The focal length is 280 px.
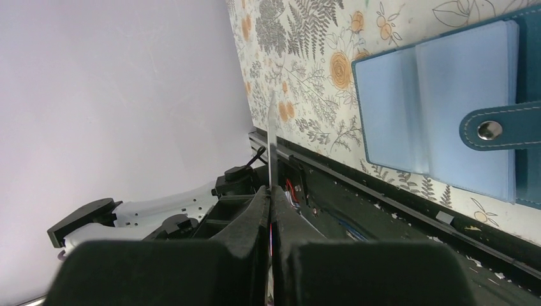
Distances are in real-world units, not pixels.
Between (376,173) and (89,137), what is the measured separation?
73.6 cm

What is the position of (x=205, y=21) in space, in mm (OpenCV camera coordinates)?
(-186, -368, 748)

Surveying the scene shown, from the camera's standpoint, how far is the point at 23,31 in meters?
0.63

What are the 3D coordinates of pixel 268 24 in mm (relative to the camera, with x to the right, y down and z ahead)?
(-7, -217, 453)

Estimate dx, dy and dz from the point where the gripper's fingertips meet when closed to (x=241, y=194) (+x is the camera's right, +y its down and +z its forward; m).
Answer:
(-0.058, 0.052, 0.360)

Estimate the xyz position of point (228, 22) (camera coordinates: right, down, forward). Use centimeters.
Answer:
(-12.4, -37.3, 76.7)

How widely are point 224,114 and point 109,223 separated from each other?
435 millimetres

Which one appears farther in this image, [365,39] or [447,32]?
[365,39]

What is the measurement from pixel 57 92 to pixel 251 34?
20.17 inches

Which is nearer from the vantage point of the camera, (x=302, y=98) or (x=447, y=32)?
(x=447, y=32)

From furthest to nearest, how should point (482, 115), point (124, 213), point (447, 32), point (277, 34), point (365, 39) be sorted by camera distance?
1. point (124, 213)
2. point (277, 34)
3. point (365, 39)
4. point (447, 32)
5. point (482, 115)

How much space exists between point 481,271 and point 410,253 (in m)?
0.23

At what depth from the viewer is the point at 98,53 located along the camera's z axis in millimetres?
686

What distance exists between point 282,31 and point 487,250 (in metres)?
0.36

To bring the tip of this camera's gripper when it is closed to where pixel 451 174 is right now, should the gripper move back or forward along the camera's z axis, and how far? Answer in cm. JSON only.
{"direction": "forward", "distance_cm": 3.3}

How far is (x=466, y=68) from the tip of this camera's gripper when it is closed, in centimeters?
13.0

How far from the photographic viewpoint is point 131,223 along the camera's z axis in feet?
1.63

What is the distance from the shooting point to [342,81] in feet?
0.98

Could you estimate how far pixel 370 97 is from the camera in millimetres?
245

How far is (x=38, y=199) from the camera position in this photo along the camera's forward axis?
715 millimetres

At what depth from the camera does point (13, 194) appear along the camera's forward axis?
695mm

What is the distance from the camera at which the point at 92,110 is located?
71.0 cm

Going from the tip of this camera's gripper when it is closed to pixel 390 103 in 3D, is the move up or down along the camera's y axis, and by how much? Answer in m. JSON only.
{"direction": "up", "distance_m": 0.061}

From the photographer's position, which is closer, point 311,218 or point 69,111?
point 311,218

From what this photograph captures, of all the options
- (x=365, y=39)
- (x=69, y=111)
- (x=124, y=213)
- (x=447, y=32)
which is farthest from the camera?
(x=69, y=111)

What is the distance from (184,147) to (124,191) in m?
0.21

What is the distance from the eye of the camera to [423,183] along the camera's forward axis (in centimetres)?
23.0
